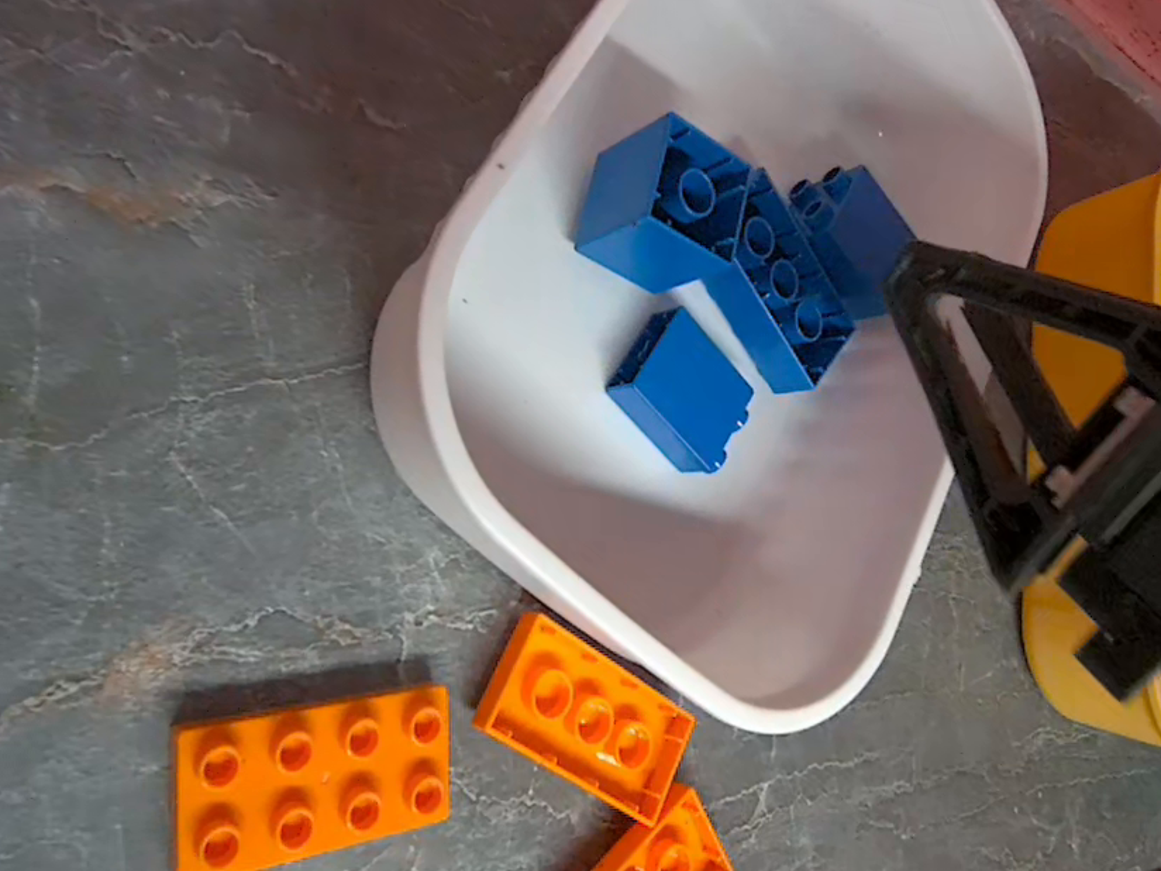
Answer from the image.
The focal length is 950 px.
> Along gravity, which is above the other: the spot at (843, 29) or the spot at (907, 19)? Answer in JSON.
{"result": "spot at (907, 19)"}
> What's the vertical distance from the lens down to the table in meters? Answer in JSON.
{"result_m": 0.248}
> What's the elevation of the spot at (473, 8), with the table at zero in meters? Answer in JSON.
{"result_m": 0.000}
